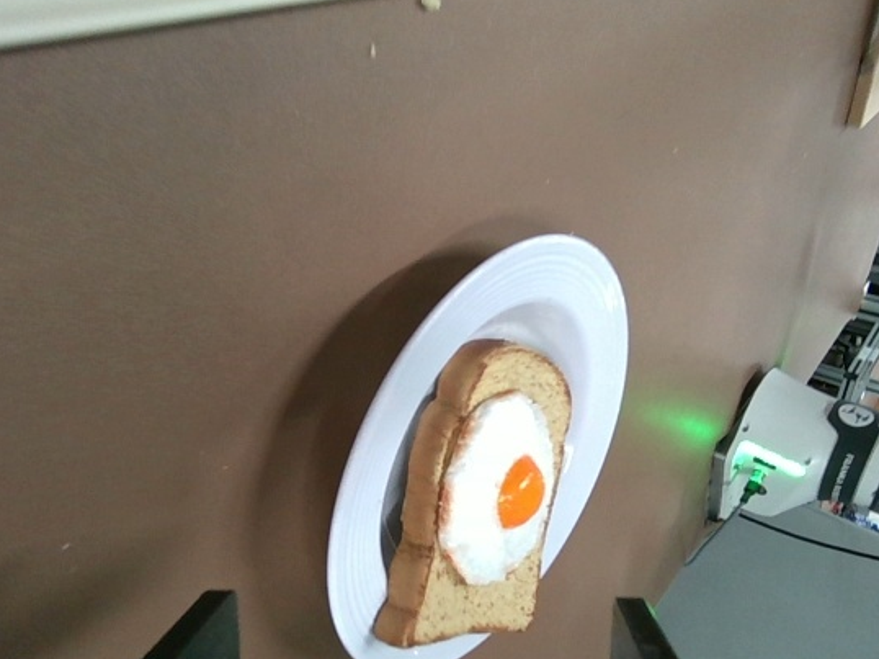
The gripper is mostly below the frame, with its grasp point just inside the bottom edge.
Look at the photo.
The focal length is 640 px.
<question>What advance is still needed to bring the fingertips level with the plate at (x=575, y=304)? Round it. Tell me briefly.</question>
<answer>Approx. 15 centimeters.</answer>
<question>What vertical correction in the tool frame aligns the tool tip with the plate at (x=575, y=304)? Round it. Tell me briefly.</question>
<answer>Move 9 centimeters up.</answer>
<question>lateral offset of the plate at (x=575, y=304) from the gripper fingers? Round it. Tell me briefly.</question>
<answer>About 6 centimeters to the right.</answer>
